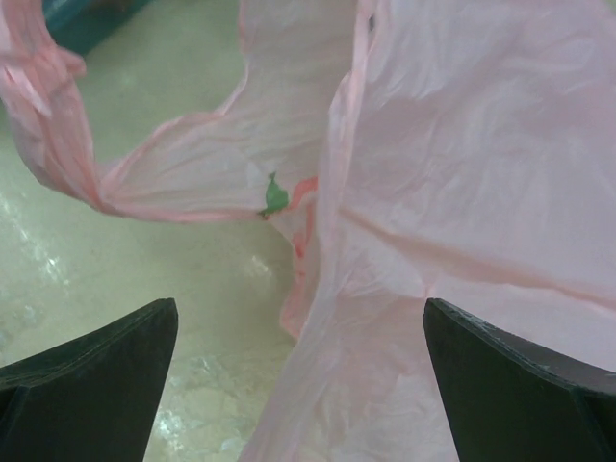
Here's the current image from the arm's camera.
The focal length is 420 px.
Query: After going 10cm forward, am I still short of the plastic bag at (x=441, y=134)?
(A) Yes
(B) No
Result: (A) Yes
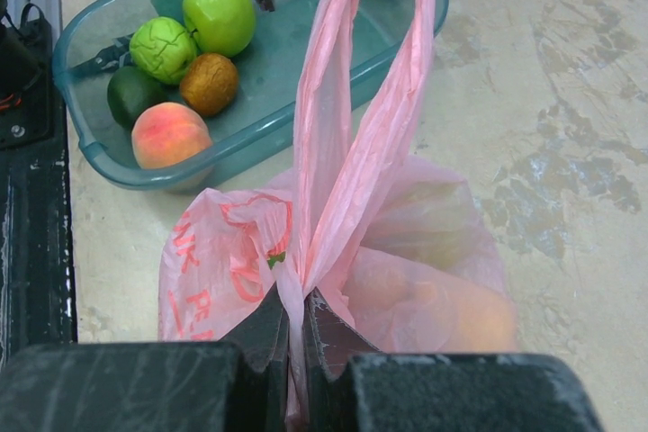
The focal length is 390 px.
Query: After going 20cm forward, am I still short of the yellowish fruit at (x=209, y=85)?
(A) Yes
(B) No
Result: (A) Yes
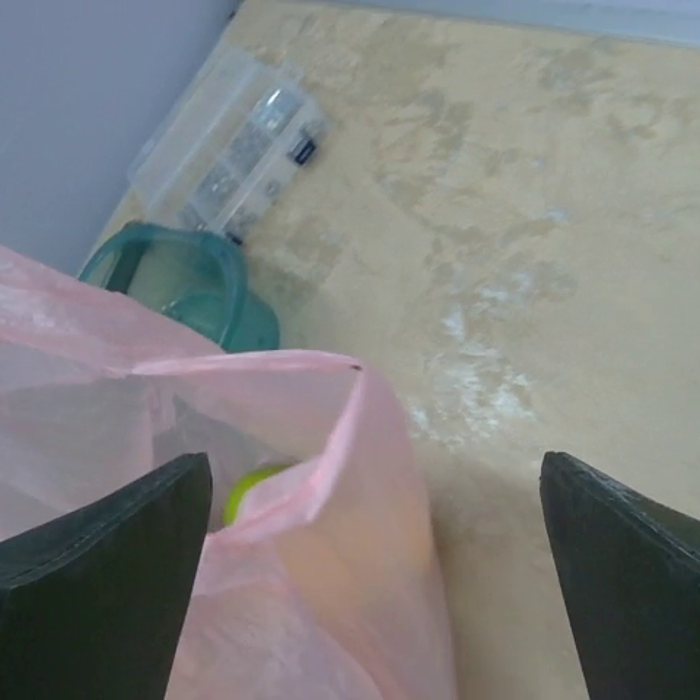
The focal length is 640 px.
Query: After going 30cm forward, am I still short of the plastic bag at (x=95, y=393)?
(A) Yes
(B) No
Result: (B) No
